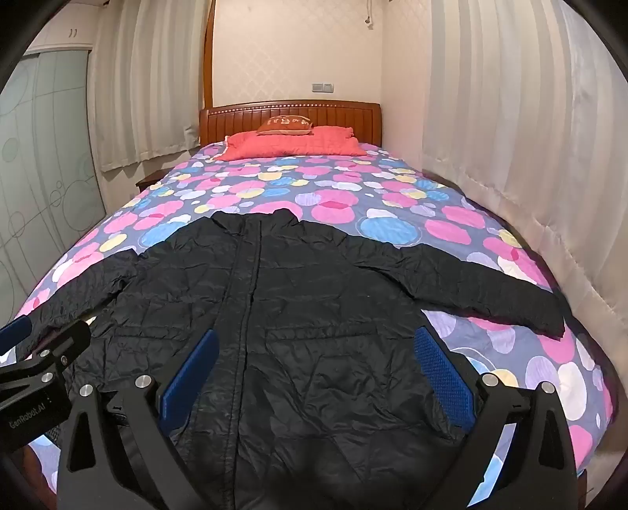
The spot at [350, 73] sits 1454 mm from the camera.
The camera's distance to the spot at [304, 222] comes out to 535 mm.
Between the spot at [203, 163] and the spot at [197, 411], the one that comes first in depth is the spot at [197, 411].
Measured from the camera, the spot at [265, 280] is 387 mm away.
Seen from the camera, the spot at [372, 376] lies at a depth of 242 mm.
Measured in 3D, the distance from the spot at [304, 222] to the spot at [380, 118] is 1624 mm.
The spot at [380, 118] has a depth from the camera of 1634 mm.
